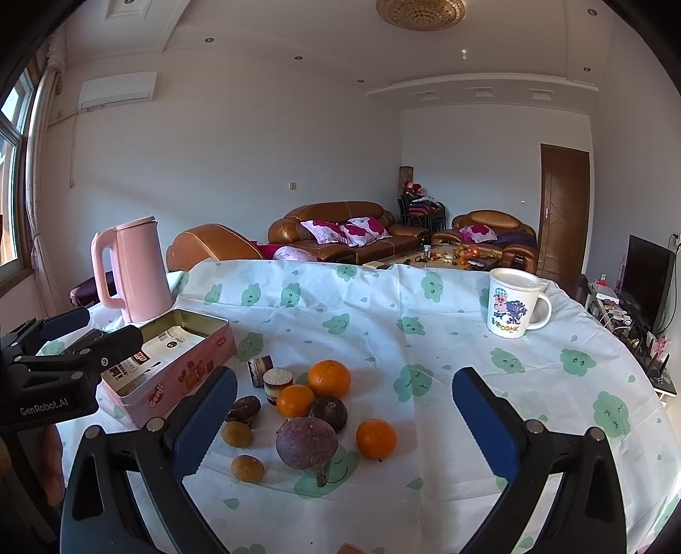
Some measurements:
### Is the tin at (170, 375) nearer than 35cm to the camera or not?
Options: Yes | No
Yes

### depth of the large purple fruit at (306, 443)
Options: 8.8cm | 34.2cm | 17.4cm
17.4cm

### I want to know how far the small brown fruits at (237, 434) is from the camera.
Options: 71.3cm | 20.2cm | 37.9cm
20.2cm

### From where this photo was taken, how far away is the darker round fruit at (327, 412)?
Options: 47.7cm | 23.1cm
23.1cm

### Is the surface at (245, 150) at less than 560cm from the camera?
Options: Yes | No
Yes

